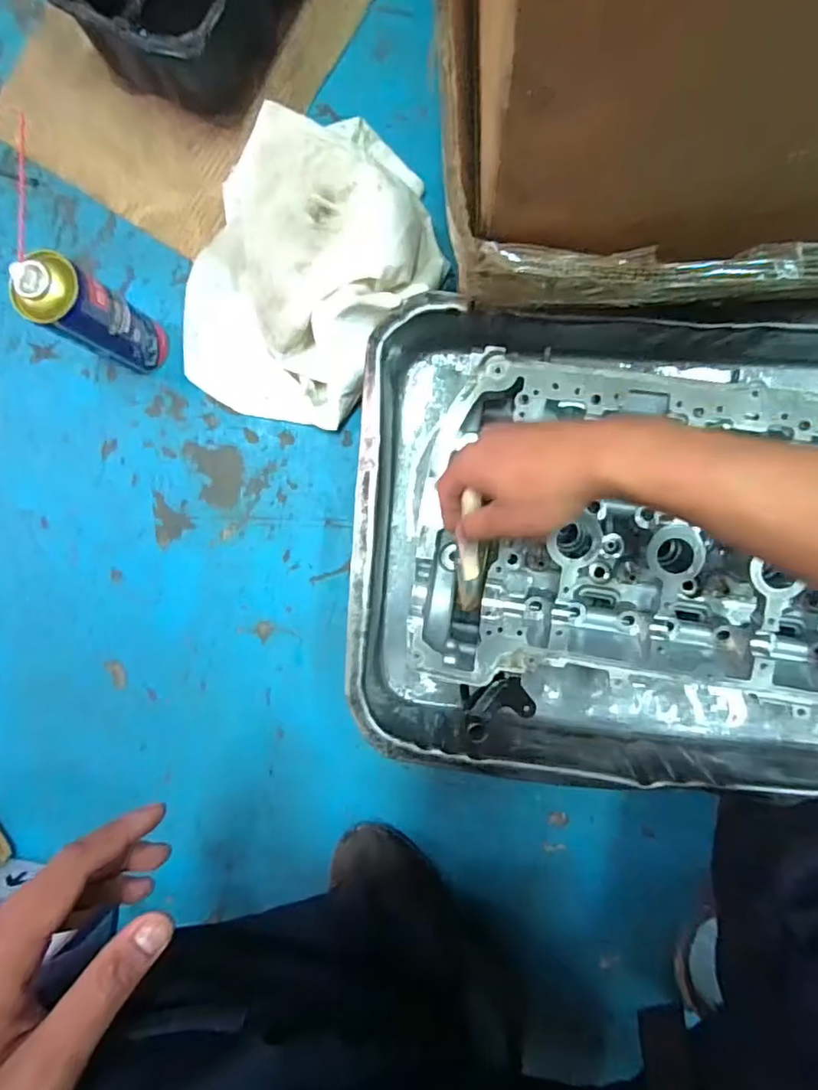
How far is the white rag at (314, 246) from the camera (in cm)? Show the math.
Opposite edges: (369, 126), (231, 410)
Real size ~ 32.4 cm
Apparent size = sqrt((369 - 231)**2 + (410 - 126)**2) = 316 px
Focal length ~ 570 px
Depth = focal length * real size / apparent size = 570 * 32.4 / 316 = 58.4 cm
